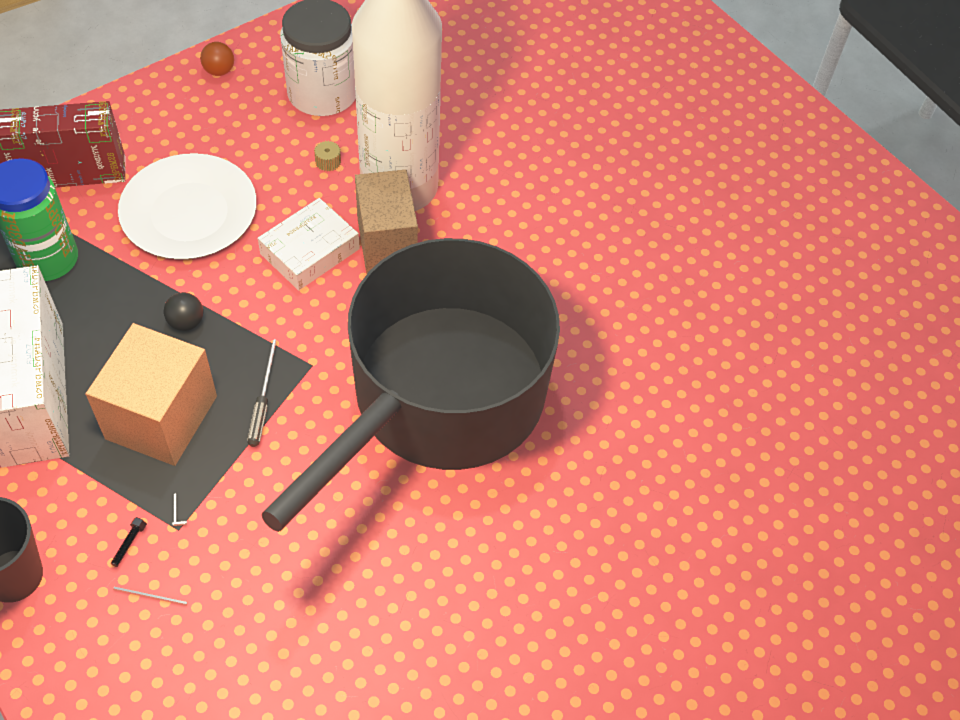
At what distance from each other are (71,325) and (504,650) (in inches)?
22.03

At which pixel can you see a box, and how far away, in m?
(152,394), 1.131 m

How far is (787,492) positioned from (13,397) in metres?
0.734

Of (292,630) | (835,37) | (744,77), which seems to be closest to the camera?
(292,630)

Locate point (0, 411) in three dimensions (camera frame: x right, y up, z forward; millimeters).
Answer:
(-429, -46, 1101)

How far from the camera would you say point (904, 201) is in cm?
141.7

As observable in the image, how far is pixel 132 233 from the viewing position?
1.323m

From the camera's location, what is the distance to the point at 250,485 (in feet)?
3.881

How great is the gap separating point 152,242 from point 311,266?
17.8cm

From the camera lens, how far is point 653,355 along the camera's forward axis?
128.6 cm

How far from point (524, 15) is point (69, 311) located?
67.7cm

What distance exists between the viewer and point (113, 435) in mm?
1185

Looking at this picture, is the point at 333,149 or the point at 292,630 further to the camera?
the point at 333,149

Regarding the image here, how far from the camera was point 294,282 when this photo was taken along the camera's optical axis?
1.304m

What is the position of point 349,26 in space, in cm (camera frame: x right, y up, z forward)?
(-14.5, 37.2, 137.2)

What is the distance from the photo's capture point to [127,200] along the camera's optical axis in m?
1.348

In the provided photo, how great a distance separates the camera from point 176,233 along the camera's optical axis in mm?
1339

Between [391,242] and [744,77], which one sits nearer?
[391,242]
